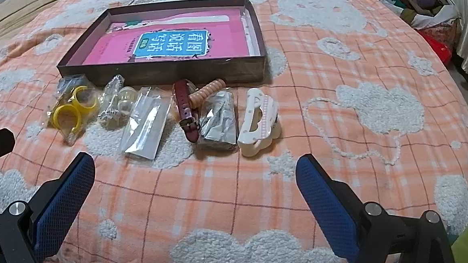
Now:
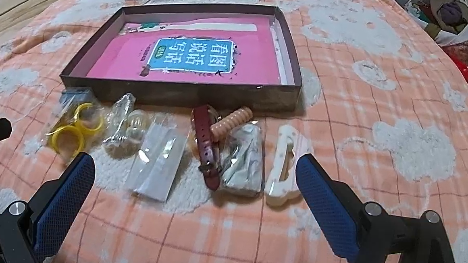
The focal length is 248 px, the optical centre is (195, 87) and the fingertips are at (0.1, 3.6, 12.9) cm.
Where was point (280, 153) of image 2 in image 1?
[249, 110]
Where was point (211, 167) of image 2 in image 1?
[190, 122]
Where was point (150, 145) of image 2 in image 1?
[138, 112]
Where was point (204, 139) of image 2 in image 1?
[184, 106]
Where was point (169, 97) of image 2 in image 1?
[152, 77]
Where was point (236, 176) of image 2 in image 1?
[213, 130]
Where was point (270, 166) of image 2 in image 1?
[242, 122]
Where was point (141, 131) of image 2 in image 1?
[130, 103]
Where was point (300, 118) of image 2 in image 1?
[268, 86]
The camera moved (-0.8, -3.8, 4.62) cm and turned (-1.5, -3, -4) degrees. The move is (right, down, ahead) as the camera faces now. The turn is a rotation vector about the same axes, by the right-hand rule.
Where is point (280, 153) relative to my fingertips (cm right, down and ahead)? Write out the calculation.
Same point in image 1: (249, 110)
Lens distortion: too large to triangulate
Depth by eye ≈ 21.2 cm
Right of the camera ≈ 7.8 cm
Down from the camera ≈ 6.0 cm
From the fingertips = (right, down, depth) - fingertips = (7.8, 6.0, 21.2) - (0.1, 3.6, 12.9) = (7.7, 2.4, 8.3) cm
If I closed now, would that point be between the fingertips? no
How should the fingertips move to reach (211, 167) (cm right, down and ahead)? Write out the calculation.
Same point in image 1: (190, 122)
Lens distortion: small
Without the rotation = (190, 122) rotated by (1.5, 3, 4) degrees = (201, 115)
Shift in y = 115 - 167 = -52 px
Pixels from centre = 115 - 87 = 28 px
Depth = (focal length · move down - pixels from centre · move ahead) / shift = (248 · (-3.8) - 28 · 4.62) / (-52) = (-942.4 - 129.36) / (-52) = -1071.76 / (-52) = 20.6 cm
Right of the camera ≈ 1.4 cm
Down from the camera ≈ 6.9 cm
From the fingertips = (right, down, depth) - fingertips = (1.4, 6.9, 20.6) - (0.1, 3.6, 12.9) = (1.3, 3.3, 7.7) cm
If I closed now, would that point be between the fingertips? no
